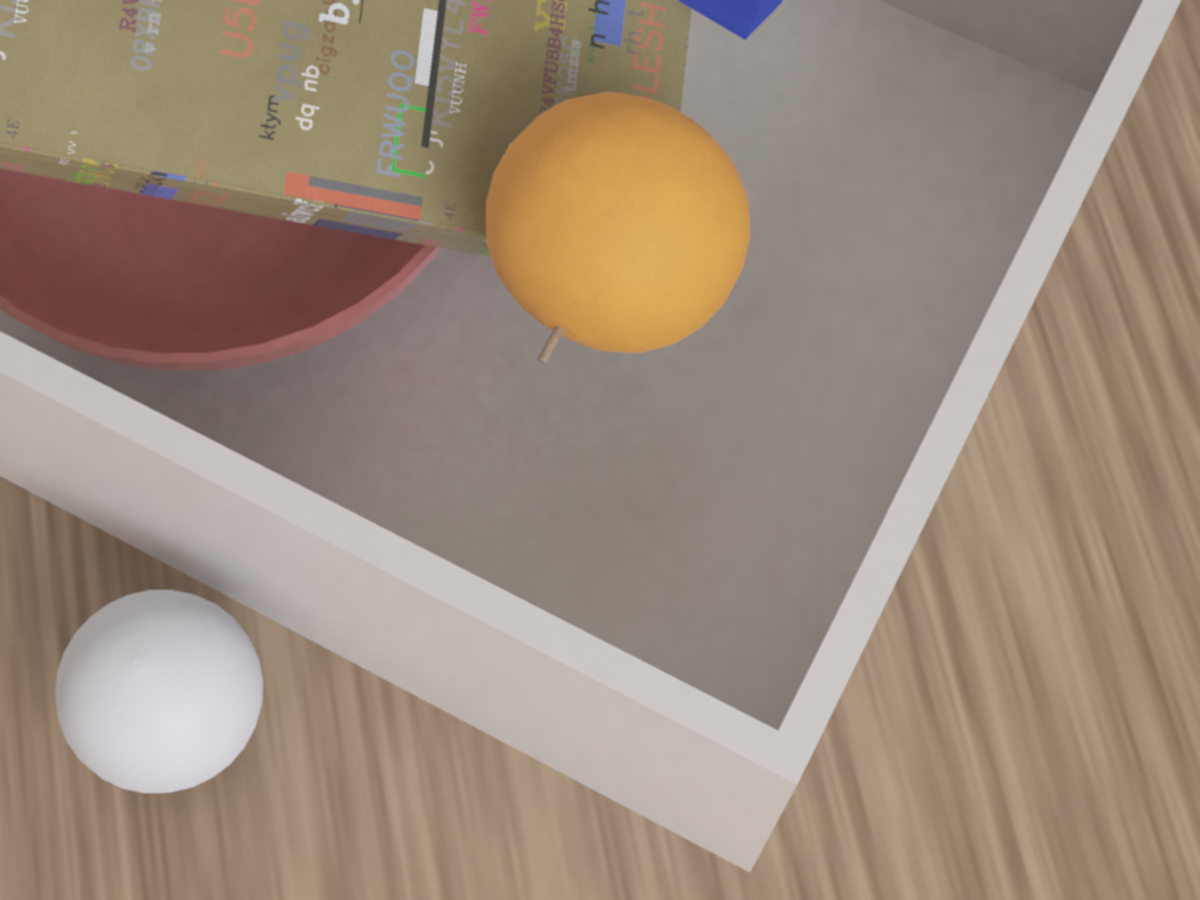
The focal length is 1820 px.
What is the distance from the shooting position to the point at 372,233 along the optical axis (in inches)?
20.40

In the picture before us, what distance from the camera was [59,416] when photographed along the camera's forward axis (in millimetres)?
457

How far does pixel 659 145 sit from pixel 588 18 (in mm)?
84

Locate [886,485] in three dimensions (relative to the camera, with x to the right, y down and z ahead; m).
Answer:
(0.089, 0.011, 0.565)

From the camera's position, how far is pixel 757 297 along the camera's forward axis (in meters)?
0.590

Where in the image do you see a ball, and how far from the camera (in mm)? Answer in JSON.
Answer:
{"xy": [159, 691], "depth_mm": 484}

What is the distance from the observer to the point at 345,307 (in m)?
0.563

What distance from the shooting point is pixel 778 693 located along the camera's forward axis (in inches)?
21.24

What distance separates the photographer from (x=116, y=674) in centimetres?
48.4

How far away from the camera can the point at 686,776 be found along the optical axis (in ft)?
1.503

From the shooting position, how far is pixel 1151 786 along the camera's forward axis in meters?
0.533

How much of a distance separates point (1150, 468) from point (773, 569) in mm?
125

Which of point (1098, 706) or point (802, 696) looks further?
point (1098, 706)

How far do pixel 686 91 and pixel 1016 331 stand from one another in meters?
0.202

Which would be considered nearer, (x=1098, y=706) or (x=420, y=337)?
(x=1098, y=706)

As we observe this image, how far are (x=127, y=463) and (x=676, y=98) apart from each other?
18.8 cm

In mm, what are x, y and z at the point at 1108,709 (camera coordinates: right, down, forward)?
(152, 77, 542)

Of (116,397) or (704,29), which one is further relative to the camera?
(704,29)
